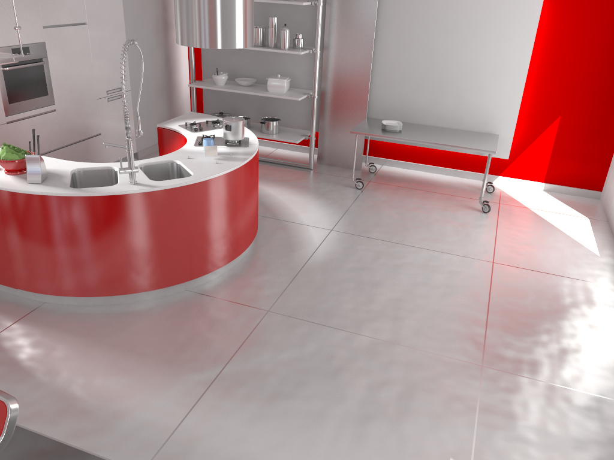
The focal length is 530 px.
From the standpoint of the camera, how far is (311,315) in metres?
3.83

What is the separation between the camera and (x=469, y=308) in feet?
13.2

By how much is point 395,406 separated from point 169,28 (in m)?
5.73

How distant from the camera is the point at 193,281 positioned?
13.4 ft

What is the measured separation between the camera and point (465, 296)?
4167 millimetres

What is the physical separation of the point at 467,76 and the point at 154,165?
373cm

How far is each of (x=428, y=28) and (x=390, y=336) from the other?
3804mm

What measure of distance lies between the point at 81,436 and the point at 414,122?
4953mm

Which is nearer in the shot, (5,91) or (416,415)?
(416,415)

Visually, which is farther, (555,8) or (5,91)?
(555,8)

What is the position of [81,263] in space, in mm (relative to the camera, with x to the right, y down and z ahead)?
(-1533, 227, 3620)

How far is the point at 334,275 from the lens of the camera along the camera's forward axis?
14.3 feet

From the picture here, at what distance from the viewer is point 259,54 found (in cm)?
669

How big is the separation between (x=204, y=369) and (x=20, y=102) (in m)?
3.33

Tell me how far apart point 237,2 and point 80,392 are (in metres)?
2.99

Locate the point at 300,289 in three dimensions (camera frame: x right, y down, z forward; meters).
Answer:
(-0.05, 0.46, 4.14)

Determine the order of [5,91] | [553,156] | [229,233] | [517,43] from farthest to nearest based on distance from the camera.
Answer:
[553,156] > [517,43] > [5,91] > [229,233]

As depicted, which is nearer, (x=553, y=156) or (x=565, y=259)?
(x=565, y=259)

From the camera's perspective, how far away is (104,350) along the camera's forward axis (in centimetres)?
338

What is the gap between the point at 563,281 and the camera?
4445 millimetres

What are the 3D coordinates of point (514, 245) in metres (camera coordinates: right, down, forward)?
(1.96, 0.14, 5.03)

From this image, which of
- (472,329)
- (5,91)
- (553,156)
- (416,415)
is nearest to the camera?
(416,415)

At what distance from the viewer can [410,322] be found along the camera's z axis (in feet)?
12.5
